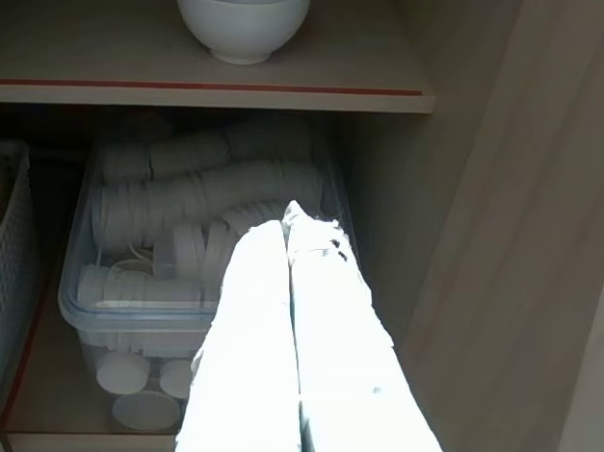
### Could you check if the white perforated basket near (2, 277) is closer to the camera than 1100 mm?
Yes.

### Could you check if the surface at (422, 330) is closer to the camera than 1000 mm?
Yes.

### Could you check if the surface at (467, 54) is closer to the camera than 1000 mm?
Yes.

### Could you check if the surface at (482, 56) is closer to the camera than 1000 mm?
Yes.

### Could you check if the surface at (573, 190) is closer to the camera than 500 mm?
Yes.

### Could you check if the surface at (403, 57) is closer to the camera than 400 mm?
No.

